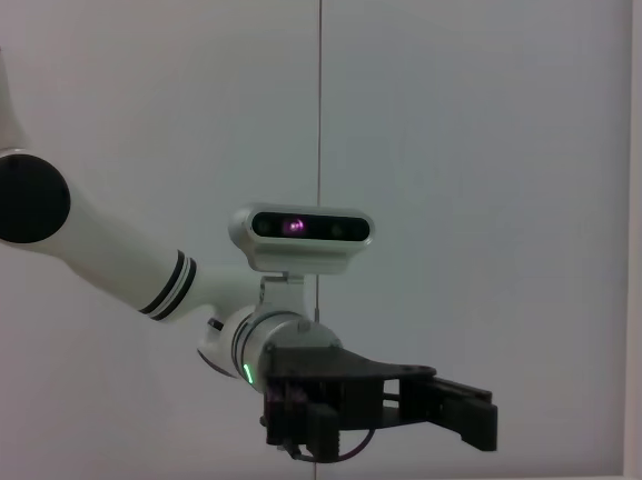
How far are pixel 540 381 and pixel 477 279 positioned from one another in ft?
0.461

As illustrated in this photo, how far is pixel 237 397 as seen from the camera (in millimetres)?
761

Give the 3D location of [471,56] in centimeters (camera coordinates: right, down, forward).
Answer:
(17.1, -21.0, 77.2)

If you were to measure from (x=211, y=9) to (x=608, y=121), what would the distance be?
46.8cm

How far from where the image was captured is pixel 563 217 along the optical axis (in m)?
0.786

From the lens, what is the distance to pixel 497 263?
2.561 ft

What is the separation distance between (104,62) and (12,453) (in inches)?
17.34

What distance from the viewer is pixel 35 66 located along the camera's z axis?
730 mm

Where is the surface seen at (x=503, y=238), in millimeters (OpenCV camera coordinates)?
(210, -2, 780)

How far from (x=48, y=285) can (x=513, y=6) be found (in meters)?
0.606

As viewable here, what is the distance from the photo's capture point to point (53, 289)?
0.739m

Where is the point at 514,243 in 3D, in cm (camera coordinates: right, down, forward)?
(22.3, 0.5, 78.1)

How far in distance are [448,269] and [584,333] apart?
17.7 centimetres

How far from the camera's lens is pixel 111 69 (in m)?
0.736

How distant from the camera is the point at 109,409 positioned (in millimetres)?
750

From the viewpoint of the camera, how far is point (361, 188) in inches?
30.09

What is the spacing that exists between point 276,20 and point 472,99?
0.781 ft

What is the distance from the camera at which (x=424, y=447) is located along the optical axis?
0.782 m
